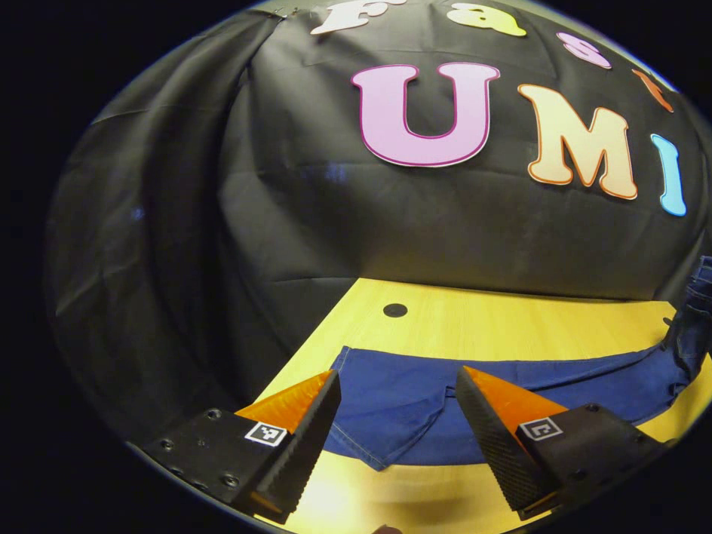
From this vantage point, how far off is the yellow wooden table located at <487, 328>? 41.2 centimeters
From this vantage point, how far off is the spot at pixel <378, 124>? 44.3 centimeters
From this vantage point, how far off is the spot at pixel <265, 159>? 57.1 centimeters
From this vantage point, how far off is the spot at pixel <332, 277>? 68.7 centimeters
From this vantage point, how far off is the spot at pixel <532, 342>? 34.4 centimeters
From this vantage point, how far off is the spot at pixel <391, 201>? 52.0 centimeters
